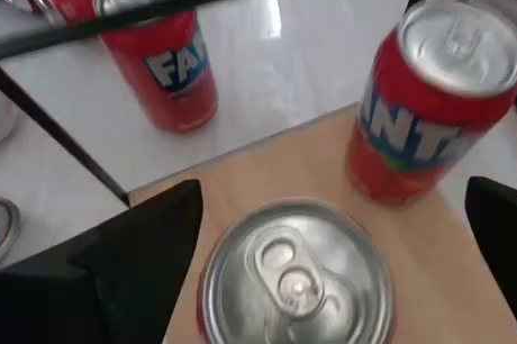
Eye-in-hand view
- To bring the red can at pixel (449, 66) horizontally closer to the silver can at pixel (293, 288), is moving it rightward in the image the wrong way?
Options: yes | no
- yes
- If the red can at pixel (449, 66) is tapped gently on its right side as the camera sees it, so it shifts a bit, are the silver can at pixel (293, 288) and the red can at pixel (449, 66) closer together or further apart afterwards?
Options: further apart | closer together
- closer together
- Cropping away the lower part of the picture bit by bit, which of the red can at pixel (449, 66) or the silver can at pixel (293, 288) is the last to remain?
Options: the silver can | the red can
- the red can
